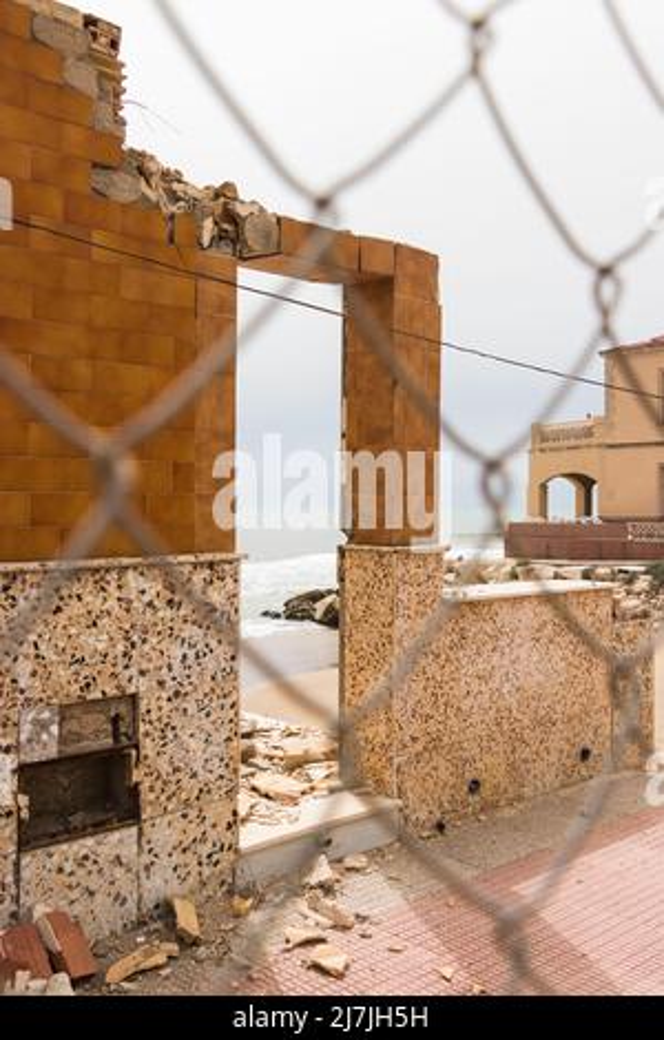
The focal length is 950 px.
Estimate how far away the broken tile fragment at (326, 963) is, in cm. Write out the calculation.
Opposite edges: (311, 950), (349, 969)
True span: about 20.2 cm
Span in the image = sqrt((349 - 311)^2 + (969 - 950)^2) = 42 px
Depth = focal length * true span / span in the image = 950 * 20.2 / 42 = 456.9 cm
